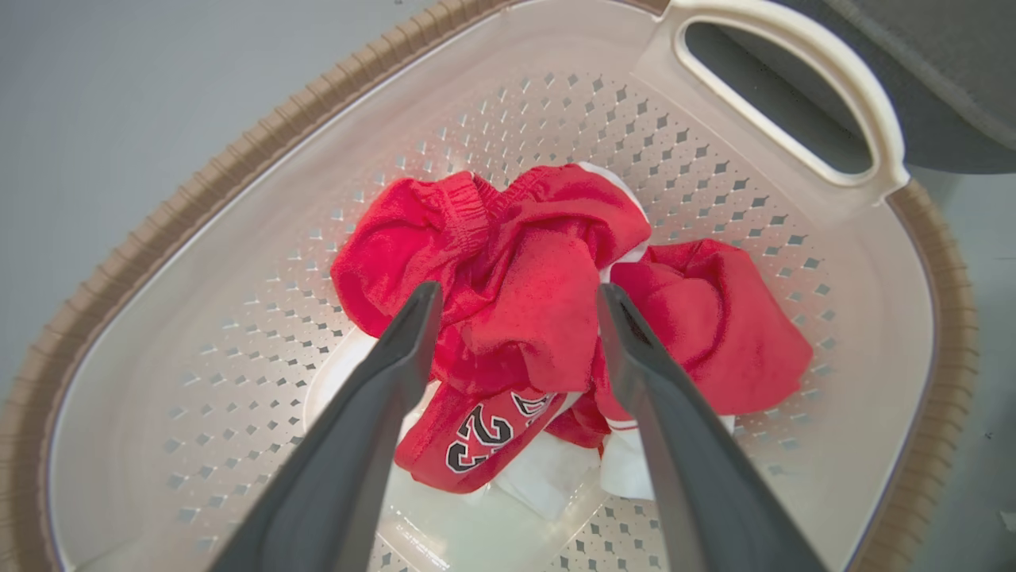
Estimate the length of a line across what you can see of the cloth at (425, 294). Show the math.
Actual size ≈ 12.4 cm
Edges: (336, 259), (592, 360)
Size in pixels = √((592 − 336)² + (360 − 259)²) = 275 px
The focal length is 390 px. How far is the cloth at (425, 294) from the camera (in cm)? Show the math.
Depth = focal length × actual size ÷ size in pixels = 390 × 12.4 ÷ 275 = 17.6 cm
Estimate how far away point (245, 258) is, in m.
0.139
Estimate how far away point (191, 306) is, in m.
0.130
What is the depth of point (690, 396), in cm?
7.1
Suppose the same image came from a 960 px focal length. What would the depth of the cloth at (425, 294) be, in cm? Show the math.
Depth = focal length × actual size ÷ size in pixels = 960 × 12.4 ÷ 275 = 43.3 cm
